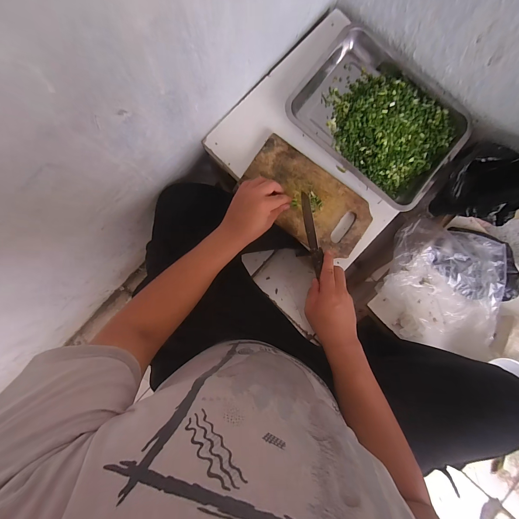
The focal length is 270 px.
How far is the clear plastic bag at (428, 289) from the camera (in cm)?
66.3
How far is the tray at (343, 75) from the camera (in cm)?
57.3
